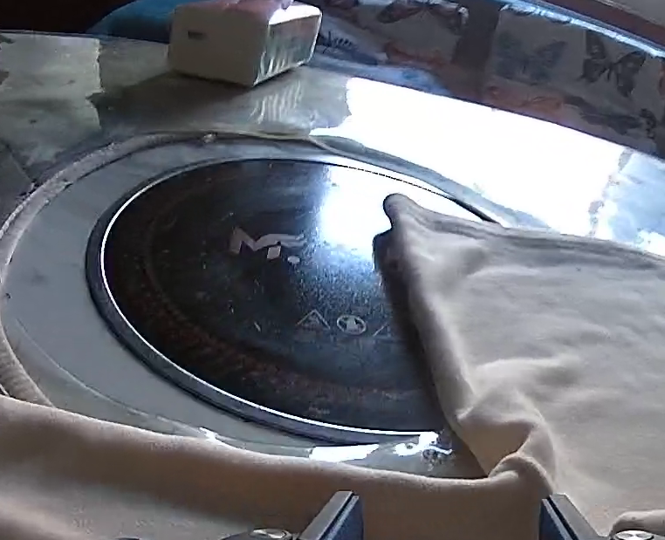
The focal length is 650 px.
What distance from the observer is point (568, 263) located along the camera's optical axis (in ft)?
1.119

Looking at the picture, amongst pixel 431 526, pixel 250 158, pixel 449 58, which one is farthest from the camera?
pixel 449 58

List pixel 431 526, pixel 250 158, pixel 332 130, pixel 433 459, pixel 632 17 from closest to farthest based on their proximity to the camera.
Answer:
pixel 431 526
pixel 433 459
pixel 250 158
pixel 332 130
pixel 632 17

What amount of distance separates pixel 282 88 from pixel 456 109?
165 mm

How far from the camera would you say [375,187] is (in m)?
0.387

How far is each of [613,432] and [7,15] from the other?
98.68 inches

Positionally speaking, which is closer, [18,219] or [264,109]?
[18,219]

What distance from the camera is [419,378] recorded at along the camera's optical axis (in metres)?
0.241

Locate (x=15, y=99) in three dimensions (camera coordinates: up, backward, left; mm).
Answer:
(125, -412, 229)

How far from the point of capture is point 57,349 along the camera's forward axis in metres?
0.217

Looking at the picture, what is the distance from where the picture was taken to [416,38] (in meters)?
1.787

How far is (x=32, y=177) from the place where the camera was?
31.9 cm

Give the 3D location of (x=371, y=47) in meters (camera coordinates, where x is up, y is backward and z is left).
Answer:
(0.626, -1.749, -0.090)

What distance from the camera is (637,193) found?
0.502m

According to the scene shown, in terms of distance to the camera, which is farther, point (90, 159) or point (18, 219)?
point (90, 159)

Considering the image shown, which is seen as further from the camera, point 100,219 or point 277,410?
point 100,219

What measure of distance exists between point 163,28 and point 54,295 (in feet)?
3.787

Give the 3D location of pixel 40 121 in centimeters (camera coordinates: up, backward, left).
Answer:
(9.9, -38.2, 19.1)

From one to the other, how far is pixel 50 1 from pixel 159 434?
2.361 m

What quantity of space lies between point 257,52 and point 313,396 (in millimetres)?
344

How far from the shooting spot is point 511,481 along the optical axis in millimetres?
168

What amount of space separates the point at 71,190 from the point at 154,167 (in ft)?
0.181

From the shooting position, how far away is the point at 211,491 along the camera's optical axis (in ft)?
0.544
